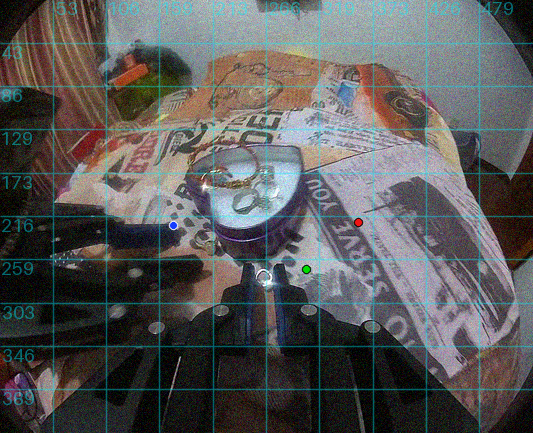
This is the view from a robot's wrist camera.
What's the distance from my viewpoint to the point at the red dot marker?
Somewhere near 148 millimeters.
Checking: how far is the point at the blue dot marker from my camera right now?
Estimated at 152 millimeters.
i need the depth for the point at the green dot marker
Around 130 millimeters.
